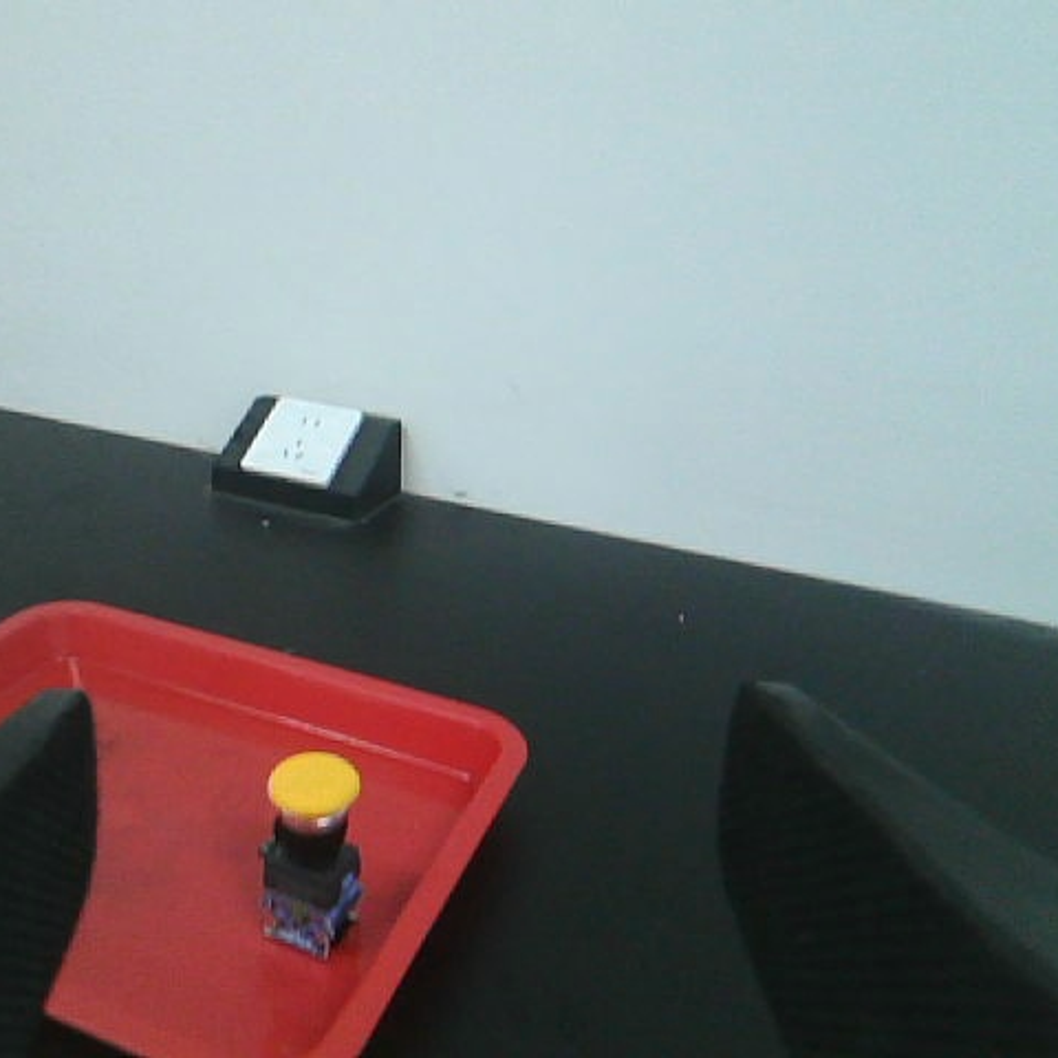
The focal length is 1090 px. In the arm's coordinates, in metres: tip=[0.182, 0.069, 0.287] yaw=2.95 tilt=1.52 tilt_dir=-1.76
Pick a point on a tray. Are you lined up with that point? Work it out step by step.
Tray: pixel (173, 970)
Going straight down, the gripper lands: below the picture
Gap right in the picture ≈ -0.082 m
Gap up in the picture ≈ 0.241 m
Picture right, in the arm's axes = (cos(yaw), sin(yaw)) = (cos(2.95), sin(2.95)) = (-0.982, 0.190)
Picture up, in the arm's axes = (-sin(yaw), cos(yaw)) = (-0.190, -0.982)
Move = gap right * picture right + gap up * picture up = -0.082 * (-0.982, 0.190) + 0.241 * (-0.190, -0.982) = (0.035, -0.252) m
Target = tip + move = (0.182, 0.069) + (0.035, -0.252) = (0.217, -0.183) m
Length of the move = sqrt(0.035^2 + (-0.252)^2) = 0.254 m
Lined up (within 0.02 m)? 0.254 >= 0.02, so no
